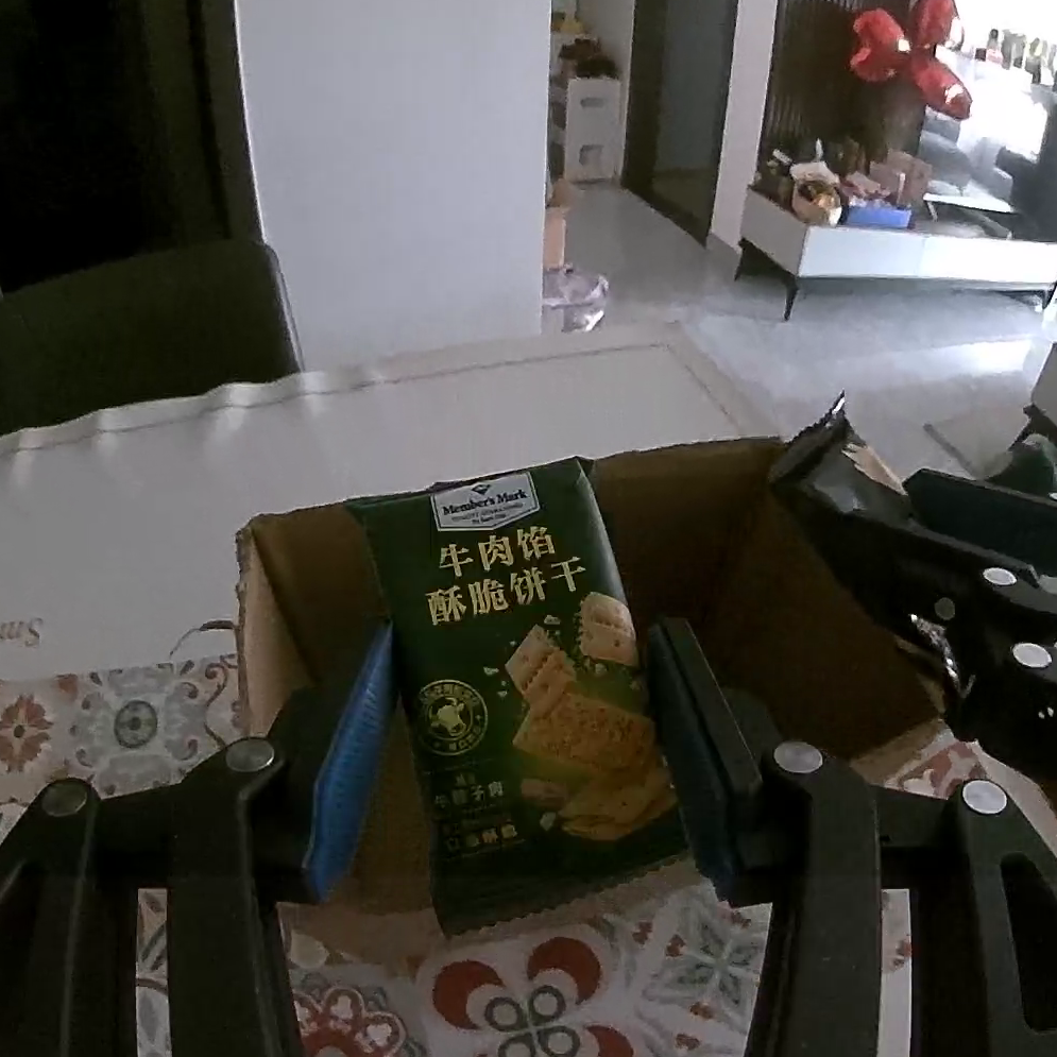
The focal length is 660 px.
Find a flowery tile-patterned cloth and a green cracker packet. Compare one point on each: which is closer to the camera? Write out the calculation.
Flowery tile-patterned cloth: pixel (574, 1009), depth ≈ 21.6 cm
Green cracker packet: pixel (544, 779), depth ≈ 10.4 cm
Compare the depths: 10.4 < 21.6
Answer: green cracker packet
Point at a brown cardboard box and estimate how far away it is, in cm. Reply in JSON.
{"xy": [703, 544], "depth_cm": 30.5}
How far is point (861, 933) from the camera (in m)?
0.046
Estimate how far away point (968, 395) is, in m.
1.947
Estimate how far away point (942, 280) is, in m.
2.271
